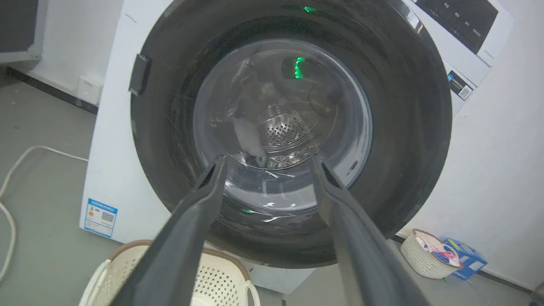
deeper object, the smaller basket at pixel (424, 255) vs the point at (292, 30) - the smaller basket at pixel (424, 255)
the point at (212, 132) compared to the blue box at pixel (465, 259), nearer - the point at (212, 132)
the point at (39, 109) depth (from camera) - 31.3 inches
